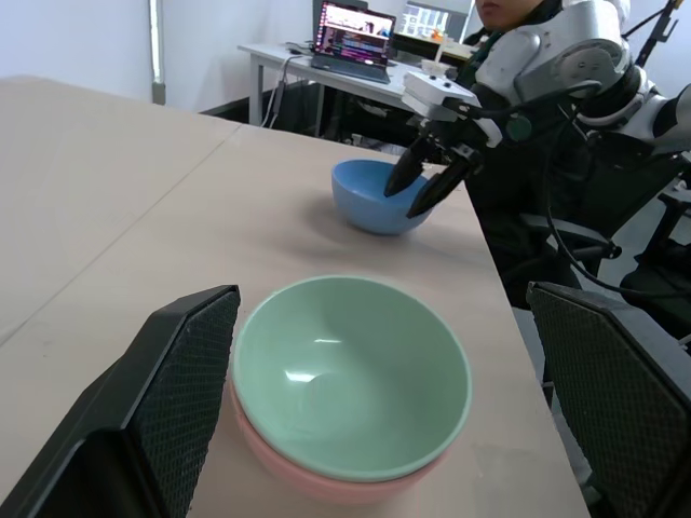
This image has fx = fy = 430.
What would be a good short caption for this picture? Robot grippers and colourful bowls
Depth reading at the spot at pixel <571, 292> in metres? Approximately 0.091 m.
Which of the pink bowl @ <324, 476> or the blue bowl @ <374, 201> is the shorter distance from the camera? The pink bowl.
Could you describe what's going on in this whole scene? A robot arm with a black gripper is at a blue bowl near the edge of a pale tabletop, while a green bowl sits inside a pink one in the foreground. Black gripper jaws frame the near bowls on both sides. Behind the table, a person is partly visible near a desk with an open laptop.
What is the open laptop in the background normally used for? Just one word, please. Computing
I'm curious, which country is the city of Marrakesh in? Morocco
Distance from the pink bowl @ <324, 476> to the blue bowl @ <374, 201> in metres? Approximately 0.328 m.
